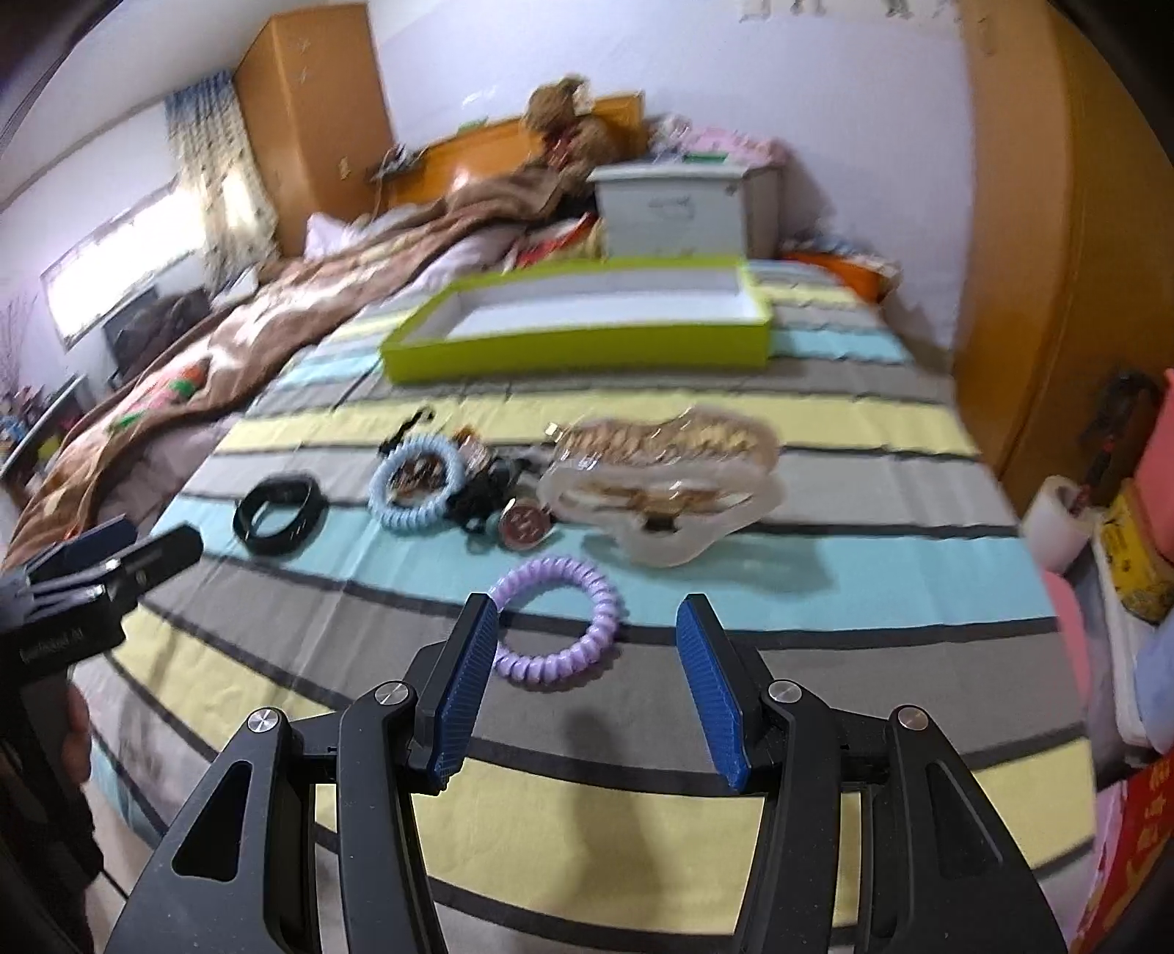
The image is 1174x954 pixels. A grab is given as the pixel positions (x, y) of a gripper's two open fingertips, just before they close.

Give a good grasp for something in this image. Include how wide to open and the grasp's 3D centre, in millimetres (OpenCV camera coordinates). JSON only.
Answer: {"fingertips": [[230, 562], [309, 470]], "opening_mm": 80, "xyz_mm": [-190, 13, 226]}

